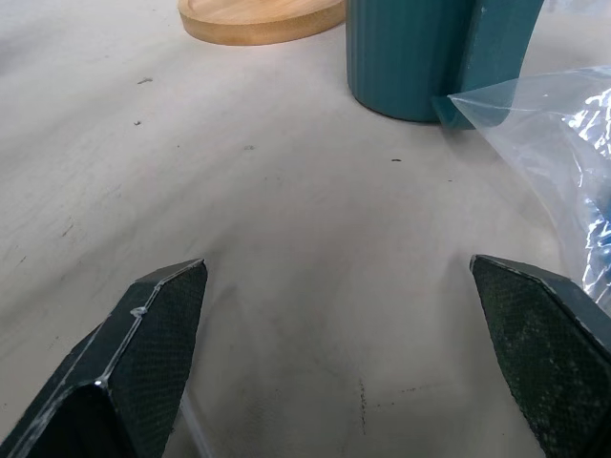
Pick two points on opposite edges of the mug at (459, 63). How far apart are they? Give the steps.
Actual span ≈ 6.8 cm
Edge pixels: (347, 63), (521, 63)
Apparent span = 521 - 347 = 174 px
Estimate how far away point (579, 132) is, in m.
0.127
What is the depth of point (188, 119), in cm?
17.3
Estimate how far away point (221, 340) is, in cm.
10.1
